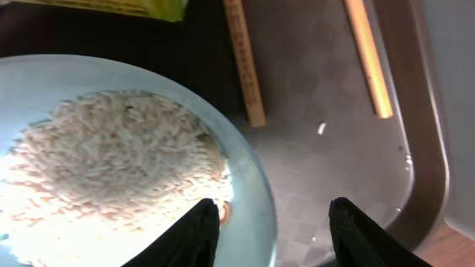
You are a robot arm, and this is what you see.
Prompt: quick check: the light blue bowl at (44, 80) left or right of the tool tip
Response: left

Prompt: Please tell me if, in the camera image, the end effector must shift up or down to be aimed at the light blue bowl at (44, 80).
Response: up

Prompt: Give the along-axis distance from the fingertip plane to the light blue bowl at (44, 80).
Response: 0.018m

